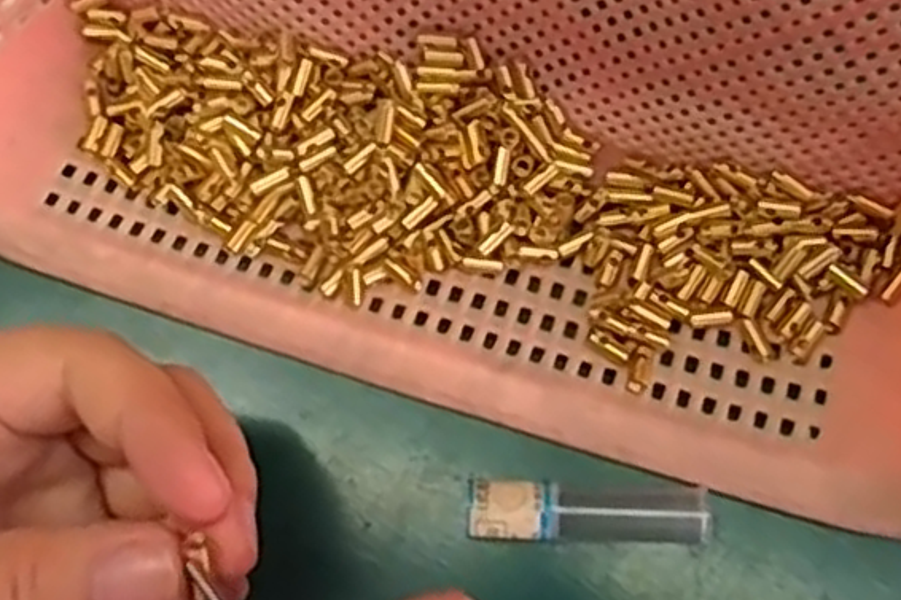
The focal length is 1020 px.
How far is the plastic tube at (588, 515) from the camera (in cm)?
23.5
